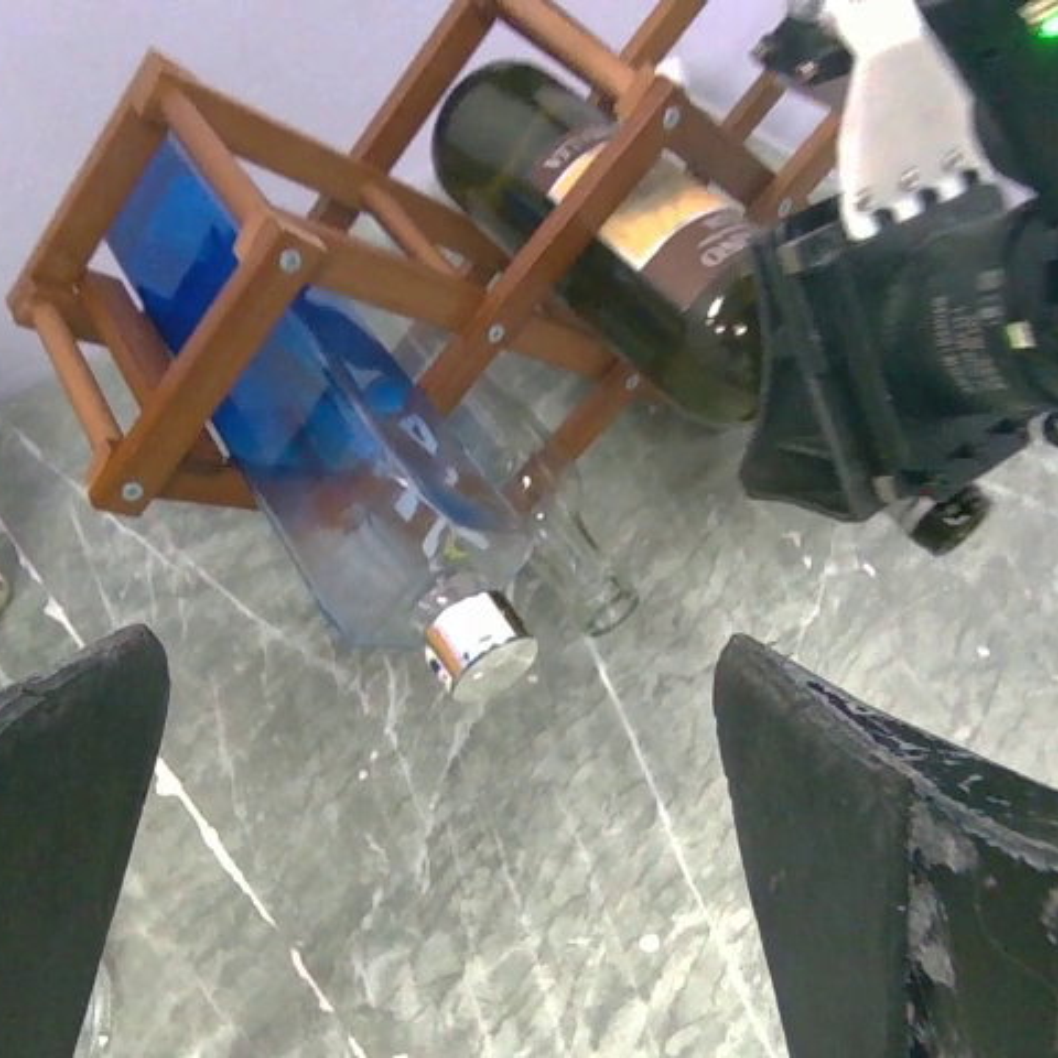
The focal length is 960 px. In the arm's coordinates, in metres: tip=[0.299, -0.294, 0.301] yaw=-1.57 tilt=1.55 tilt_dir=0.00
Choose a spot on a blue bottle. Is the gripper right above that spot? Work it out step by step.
Blue bottle: at (404, 534)
Where the gripper would land: (472, 1023)
Error right in the image ≈ -0.021 m
Error up in the image ≈ 0.116 m
Image right, in the arm's axes = (cos(yaw), sin(yaw)) = (cos(-1.57), sin(-1.57)) = (0.001, -1.000)
Image up, in the arm's axes = (-sin(yaw), cos(yaw)) = (1.000, 0.001)
Move = error right * image right + error up * image up = -0.021 * (0.001, -1.000) + 0.116 * (1.000, 0.001) = (0.116, 0.021) m
New position = tip + move = (0.299, -0.294) + (0.116, 0.021) = (0.415, -0.273) m
Length of the move = sqrt(0.116^2 + 0.021^2) = 0.118 m
Lined up (within 0.02 m)? 0.118 >= 0.02, so no
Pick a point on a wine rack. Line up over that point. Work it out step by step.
Wine rack: at (157, 461)
Where the gripper would land: (472, 1023)
Error right in the image ≈ -0.112 m
Error up in the image ≈ 0.151 m
Image right, in the arm's axes = (cos(yaw), sin(yaw)) = (cos(-1.57), sin(-1.57)) = (0.001, -1.000)
Image up, in the arm's axes = (-sin(yaw), cos(yaw)) = (1.000, 0.001)
Move = error right * image right + error up * image up = -0.112 * (0.001, -1.000) + 0.151 * (1.000, 0.001) = (0.151, 0.112) m
New position = tip + move = (0.299, -0.294) + (0.151, 0.112) = (0.450, -0.182) m
Length of the move = sqrt(0.151^2 + 0.112^2) = 0.188 m
Already lined up (within 0.02 m)? 0.188 >= 0.02, so no
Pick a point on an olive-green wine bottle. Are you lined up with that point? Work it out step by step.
Olive-green wine bottle: at (655, 285)
Where the gripper would land: (472, 1023)
Error right in the image ≈ 0.071 m
Error up in the image ≈ 0.224 m
Image right, in the arm's axes = (cos(yaw), sin(yaw)) = (cos(-1.57), sin(-1.57)) = (0.001, -1.000)
Image up, in the arm's axes = (-sin(yaw), cos(yaw)) = (1.000, 0.001)
Move = error right * image right + error up * image up = 0.071 * (0.001, -1.000) + 0.224 * (1.000, 0.001) = (0.224, -0.071) m
New position = tip + move = (0.299, -0.294) + (0.224, -0.071) = (0.523, -0.365) m
Length of the move = sqrt(0.224^2 + (-0.071)^2) = 0.235 m
Lined up (within 0.02 m)? 0.235 >= 0.02, so no
